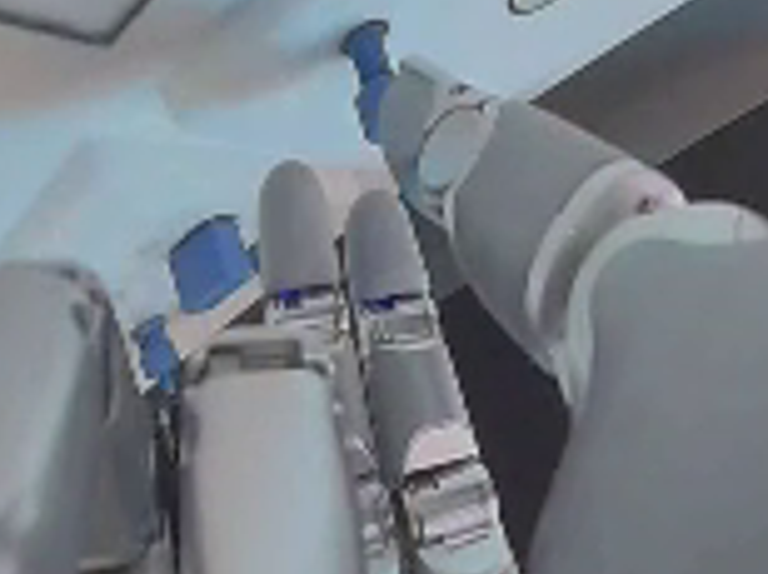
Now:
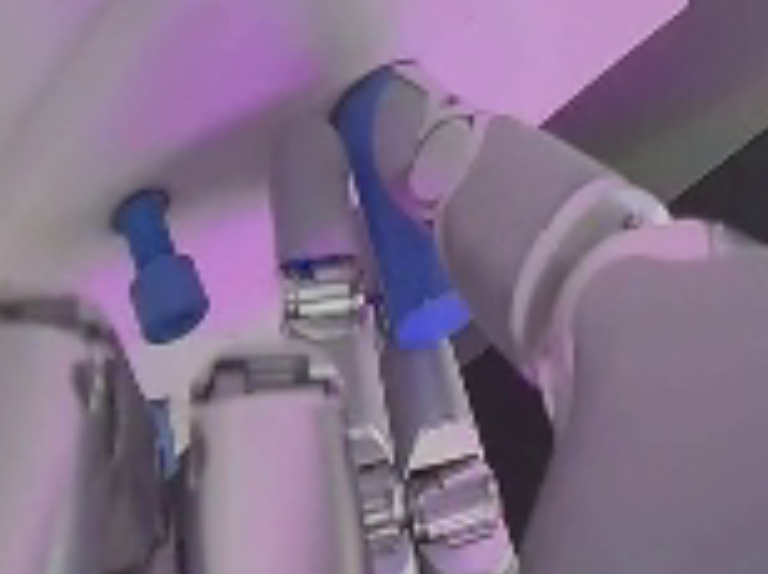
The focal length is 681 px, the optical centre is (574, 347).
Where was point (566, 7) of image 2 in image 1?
out of view
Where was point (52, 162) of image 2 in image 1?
out of view
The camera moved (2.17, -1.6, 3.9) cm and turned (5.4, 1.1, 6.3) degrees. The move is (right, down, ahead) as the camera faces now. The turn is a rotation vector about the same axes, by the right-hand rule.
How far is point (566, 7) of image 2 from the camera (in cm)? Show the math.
Same point in image 1: out of view, so can't triangulate
Depth ~ 16.7 cm
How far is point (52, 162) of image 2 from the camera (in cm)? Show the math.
Same point in image 1: out of view, so can't triangulate
Depth ~ 8.5 cm
